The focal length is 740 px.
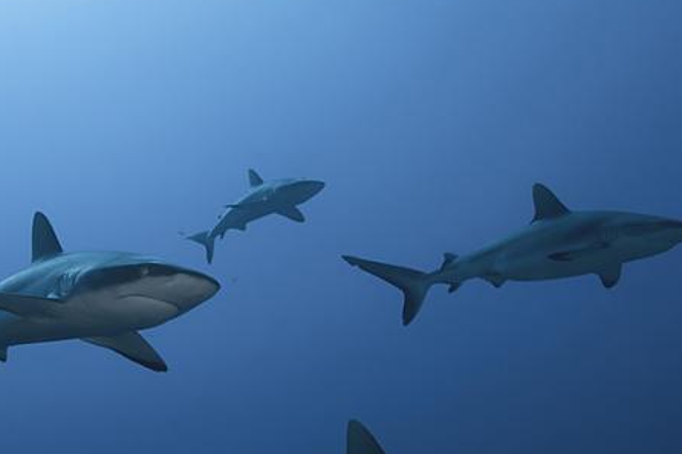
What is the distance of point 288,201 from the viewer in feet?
44.6

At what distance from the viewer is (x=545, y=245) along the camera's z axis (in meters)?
9.14

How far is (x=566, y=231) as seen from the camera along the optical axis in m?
9.09

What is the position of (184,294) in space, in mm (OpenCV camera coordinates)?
(-1126, 484, 5069)

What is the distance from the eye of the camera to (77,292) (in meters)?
5.14

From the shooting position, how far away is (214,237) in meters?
14.9

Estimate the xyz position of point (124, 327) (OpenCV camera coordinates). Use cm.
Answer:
(-171, 79, 552)

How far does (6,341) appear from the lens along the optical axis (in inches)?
239

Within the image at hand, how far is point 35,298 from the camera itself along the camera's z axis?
504cm

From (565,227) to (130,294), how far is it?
5779mm

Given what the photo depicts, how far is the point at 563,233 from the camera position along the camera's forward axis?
29.9ft

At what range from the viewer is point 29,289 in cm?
575

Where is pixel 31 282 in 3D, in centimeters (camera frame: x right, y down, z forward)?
(-258, 46, 580)
